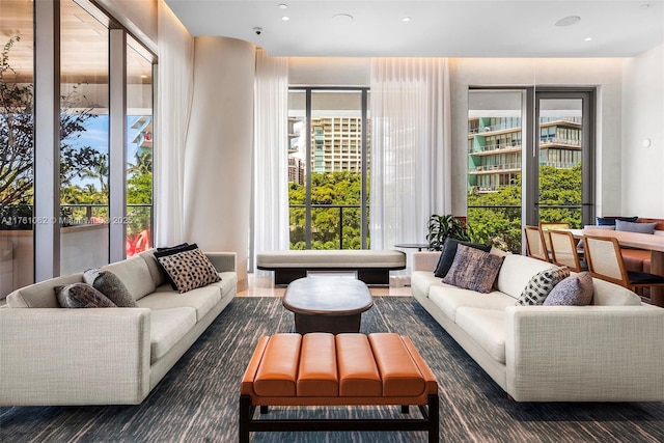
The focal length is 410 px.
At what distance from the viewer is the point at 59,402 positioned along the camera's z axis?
211 centimetres

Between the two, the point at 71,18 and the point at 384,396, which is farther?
the point at 71,18

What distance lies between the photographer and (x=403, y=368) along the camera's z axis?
6.03 feet

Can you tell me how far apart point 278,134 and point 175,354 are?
4075 millimetres

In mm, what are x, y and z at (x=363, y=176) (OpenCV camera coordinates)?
(503, -709, 6441)

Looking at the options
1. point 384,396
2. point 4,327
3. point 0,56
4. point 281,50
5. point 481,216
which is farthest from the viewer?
point 481,216

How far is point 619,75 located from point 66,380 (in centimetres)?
780

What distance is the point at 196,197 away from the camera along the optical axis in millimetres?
5219

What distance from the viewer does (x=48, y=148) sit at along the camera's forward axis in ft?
9.97

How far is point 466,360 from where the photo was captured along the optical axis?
9.72 feet

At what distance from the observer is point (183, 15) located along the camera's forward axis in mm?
4438

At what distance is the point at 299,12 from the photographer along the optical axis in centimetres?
441

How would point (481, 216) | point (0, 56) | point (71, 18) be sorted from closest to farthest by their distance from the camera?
point (0, 56) < point (71, 18) < point (481, 216)

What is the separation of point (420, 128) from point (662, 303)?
3.65 meters

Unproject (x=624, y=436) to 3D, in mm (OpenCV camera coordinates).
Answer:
(1432, 1053, 1988)

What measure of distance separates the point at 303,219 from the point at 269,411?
4394 mm

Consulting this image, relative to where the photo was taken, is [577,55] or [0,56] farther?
[577,55]

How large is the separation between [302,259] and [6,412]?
11.6 feet

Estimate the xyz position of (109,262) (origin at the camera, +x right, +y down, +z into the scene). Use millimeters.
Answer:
(-2238, 417, 4078)

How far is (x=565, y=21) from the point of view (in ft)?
15.2

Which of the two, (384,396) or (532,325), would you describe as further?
(532,325)

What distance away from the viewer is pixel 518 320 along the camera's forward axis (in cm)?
216

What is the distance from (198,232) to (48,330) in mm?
3153
